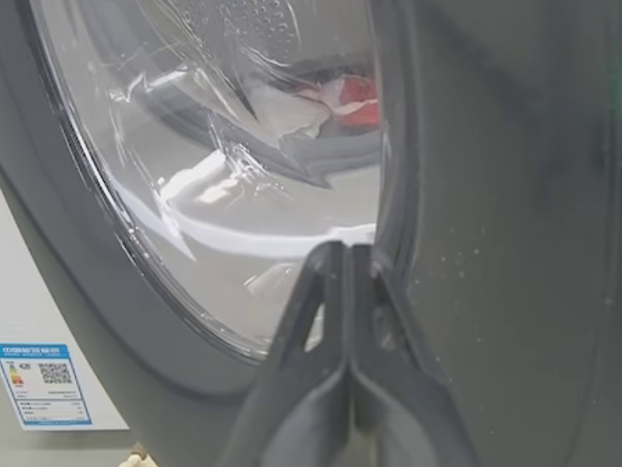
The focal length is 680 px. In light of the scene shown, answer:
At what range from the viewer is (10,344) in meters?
0.588

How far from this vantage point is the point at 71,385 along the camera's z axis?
2.021 ft

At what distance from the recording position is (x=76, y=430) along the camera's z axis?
0.651 metres

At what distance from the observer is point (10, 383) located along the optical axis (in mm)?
617
